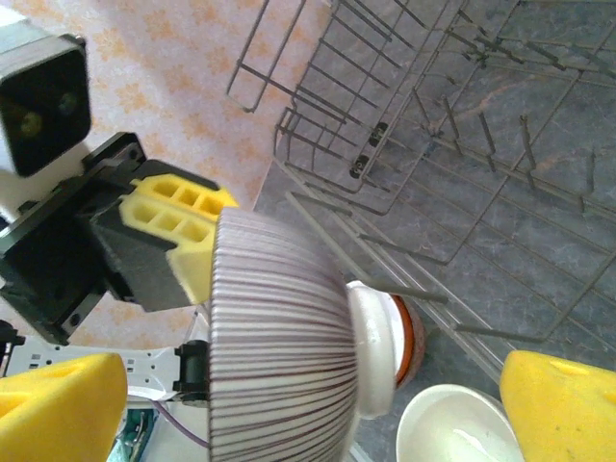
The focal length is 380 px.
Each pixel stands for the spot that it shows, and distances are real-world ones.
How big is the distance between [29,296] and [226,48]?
2.401 feet

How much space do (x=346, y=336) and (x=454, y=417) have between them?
0.282 m

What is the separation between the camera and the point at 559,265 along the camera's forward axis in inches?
12.81

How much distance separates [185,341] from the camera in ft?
2.920

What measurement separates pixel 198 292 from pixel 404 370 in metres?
0.243

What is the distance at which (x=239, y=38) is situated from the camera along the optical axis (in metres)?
0.776

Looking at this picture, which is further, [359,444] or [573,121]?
[359,444]

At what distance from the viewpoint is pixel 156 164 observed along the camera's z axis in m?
0.189

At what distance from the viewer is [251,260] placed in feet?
0.343

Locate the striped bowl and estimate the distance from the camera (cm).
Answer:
(279, 337), 9.4 cm

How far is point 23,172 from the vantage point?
0.474 ft

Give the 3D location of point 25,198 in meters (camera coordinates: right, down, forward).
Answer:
(-0.125, -0.013, 0.163)

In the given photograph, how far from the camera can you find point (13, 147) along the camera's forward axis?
136mm

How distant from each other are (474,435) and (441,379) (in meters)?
0.063

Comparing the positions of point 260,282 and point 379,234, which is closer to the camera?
point 260,282

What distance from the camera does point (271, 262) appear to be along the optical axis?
4.21 inches

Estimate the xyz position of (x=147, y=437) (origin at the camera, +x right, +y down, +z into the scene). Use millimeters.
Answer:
(-307, 392, 697)

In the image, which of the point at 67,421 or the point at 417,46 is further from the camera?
the point at 417,46
